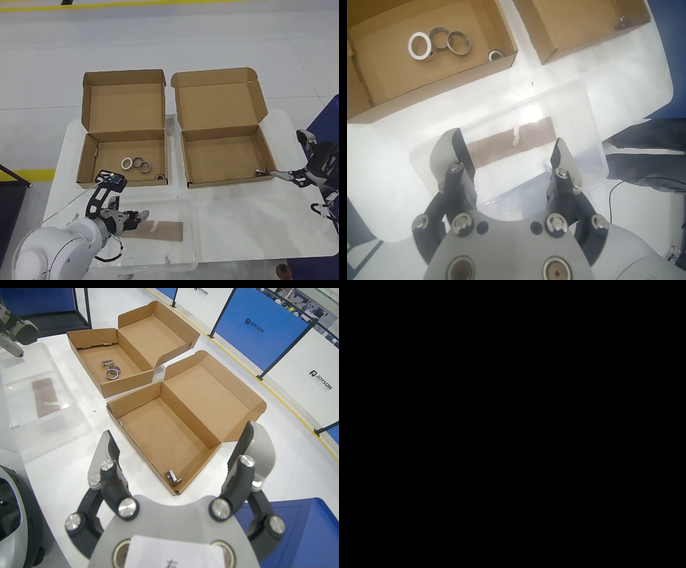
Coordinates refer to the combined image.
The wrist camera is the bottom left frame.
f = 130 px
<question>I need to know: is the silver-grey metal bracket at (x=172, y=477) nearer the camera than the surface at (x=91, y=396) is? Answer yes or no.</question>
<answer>Yes.</answer>
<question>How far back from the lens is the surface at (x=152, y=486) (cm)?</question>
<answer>35.0 cm.</answer>
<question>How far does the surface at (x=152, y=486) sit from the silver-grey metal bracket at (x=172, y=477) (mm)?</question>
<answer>65 mm.</answer>
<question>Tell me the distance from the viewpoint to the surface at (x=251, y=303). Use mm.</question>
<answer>2112 mm.</answer>
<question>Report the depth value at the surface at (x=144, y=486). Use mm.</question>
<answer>345 mm.</answer>
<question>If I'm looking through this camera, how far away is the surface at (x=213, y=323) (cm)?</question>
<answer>274.9 cm.</answer>
